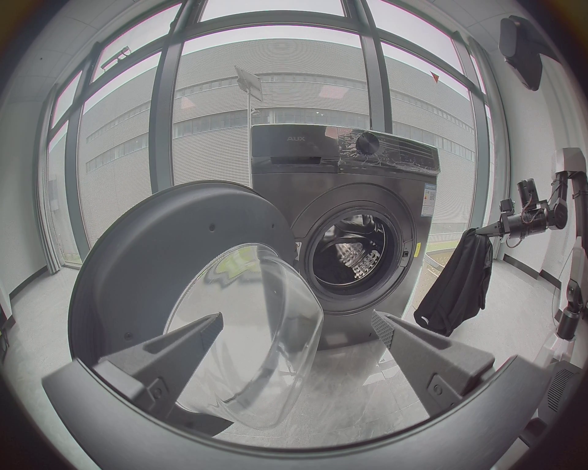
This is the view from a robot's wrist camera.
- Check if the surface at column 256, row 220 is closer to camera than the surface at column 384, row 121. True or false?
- true
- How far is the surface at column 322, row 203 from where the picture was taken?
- It's roughly 40.8 cm from the lens.
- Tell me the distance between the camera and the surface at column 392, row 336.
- It's 6.9 cm away.
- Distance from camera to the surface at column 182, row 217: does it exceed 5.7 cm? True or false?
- true
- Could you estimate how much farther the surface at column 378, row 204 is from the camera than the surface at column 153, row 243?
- 32.2 cm more distance.
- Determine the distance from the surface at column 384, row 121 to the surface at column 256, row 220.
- Straight line: 108.8 cm.
